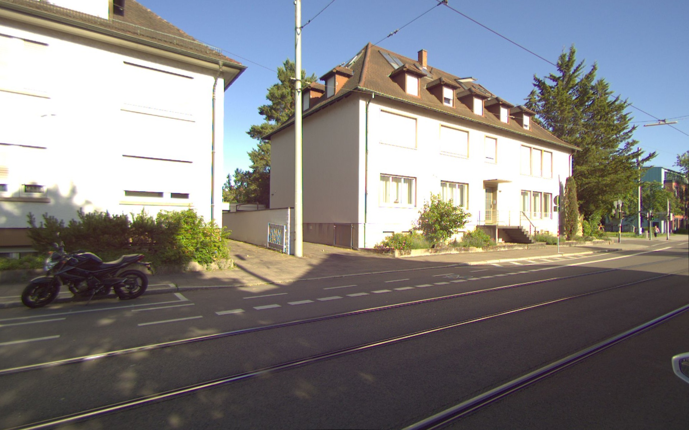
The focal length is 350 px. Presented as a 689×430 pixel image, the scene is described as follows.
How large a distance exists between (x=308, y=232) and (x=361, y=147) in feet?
20.9

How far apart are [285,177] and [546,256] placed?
1578cm

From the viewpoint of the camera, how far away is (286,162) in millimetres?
23646

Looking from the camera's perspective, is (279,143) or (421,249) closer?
(421,249)

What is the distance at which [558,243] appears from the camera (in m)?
24.6

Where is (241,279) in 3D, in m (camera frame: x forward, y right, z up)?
(9.73, -2.91, -1.63)

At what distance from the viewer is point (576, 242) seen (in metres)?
26.2

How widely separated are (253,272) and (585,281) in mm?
9101

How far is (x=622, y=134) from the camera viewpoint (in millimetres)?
31086

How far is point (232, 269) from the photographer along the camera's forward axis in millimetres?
11081

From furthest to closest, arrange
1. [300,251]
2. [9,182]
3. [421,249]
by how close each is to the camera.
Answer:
[421,249], [300,251], [9,182]

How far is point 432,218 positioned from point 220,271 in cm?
1270

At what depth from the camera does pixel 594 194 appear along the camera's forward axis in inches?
1225

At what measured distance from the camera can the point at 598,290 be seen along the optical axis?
7920 mm

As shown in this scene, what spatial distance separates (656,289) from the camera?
8100mm

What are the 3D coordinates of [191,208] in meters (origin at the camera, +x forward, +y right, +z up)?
(11.20, -4.92, 0.27)

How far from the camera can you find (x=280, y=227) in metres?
15.3

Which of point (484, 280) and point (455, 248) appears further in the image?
point (455, 248)

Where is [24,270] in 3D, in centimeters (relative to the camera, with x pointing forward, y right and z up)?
(871, -796, -125)

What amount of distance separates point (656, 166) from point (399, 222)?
83.2 meters

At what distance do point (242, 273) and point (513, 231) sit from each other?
19513 mm

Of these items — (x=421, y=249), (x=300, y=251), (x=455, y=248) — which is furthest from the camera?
(x=455, y=248)

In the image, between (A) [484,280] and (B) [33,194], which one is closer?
(A) [484,280]
